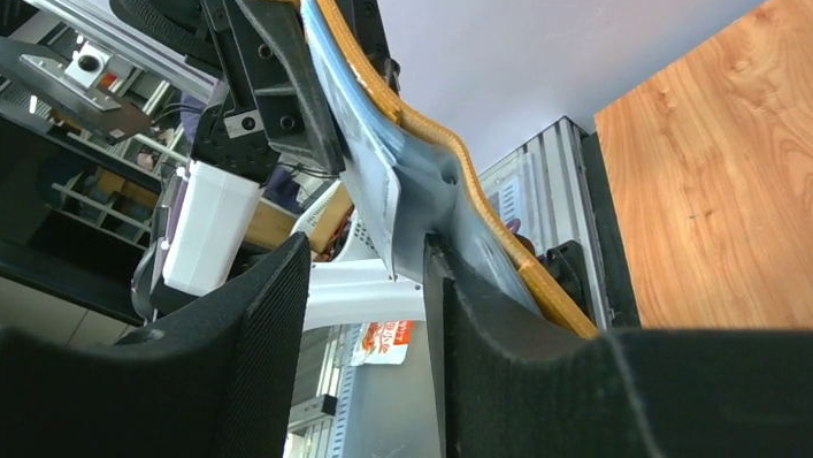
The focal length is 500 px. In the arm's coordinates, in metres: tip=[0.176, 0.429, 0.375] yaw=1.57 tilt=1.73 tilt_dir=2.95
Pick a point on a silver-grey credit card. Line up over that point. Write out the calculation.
Silver-grey credit card: at (392, 188)
Spot straight below the gripper: below the image
Error right in the image ~ 0.025 m
Error up in the image ~ -0.006 m, ignoring height (the point only appears above the landing spot because of the viewpoint)
Image right, in the arm's axes = (cos(yaw), sin(yaw)) = (cos(1.57), sin(1.57)) = (0.001, 1.000)
Image up, in the arm's axes = (-sin(yaw), cos(yaw)) = (-1.000, 0.001)
Move = error right * image right + error up * image up = 0.025 * (0.001, 1.000) + (-0.006) * (-1.000, 0.001) = (0.006, 0.025) m
New position = tip + move = (0.176, 0.429) + (0.006, 0.025) = (0.182, 0.454) m
Distance to move = sqrt(0.006**2 + 0.025**2) = 0.026 m
Lined up before moving (within 0.02 m)? 0.026 >= 0.02, so no
